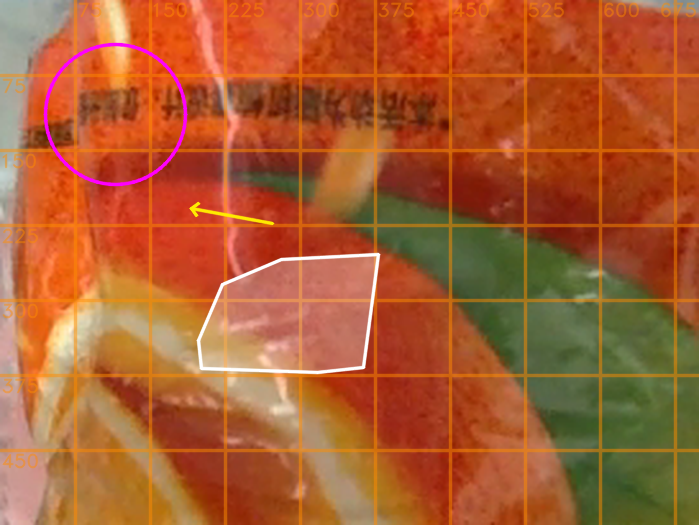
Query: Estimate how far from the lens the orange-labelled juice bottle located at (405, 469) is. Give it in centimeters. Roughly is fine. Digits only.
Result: 6
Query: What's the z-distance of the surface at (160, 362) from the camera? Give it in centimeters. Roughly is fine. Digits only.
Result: 6
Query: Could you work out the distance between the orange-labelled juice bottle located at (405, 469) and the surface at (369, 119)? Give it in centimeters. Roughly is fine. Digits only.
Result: 2
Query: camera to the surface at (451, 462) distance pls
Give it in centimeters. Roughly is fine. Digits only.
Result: 6
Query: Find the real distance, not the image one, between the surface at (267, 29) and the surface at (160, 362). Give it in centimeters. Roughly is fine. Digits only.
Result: 2
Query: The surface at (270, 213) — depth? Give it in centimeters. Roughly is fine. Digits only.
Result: 6
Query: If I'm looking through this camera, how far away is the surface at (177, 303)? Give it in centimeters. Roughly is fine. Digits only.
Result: 6
